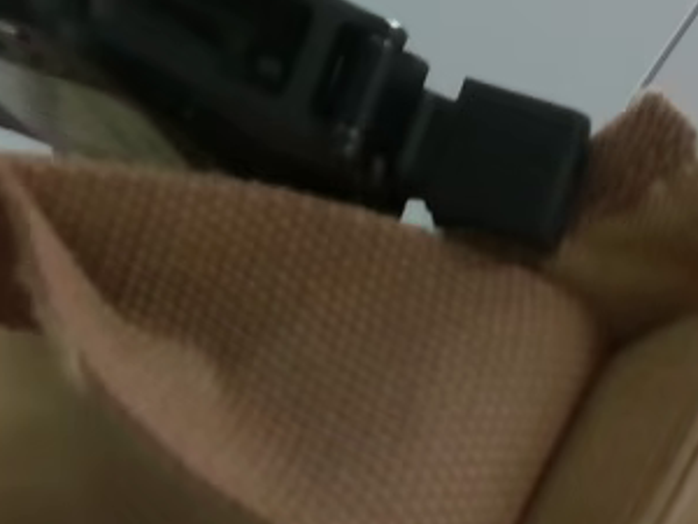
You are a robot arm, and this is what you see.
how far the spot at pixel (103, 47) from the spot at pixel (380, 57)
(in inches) 1.4 inches
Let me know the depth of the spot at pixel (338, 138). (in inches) 7.3 inches
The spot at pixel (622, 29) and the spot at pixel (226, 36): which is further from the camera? the spot at pixel (622, 29)
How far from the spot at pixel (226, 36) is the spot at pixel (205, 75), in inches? 0.2 inches
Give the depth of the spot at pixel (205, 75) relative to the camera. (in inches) 7.1 inches
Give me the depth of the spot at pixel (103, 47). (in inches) 7.0 inches
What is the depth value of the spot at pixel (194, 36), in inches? 7.1 inches
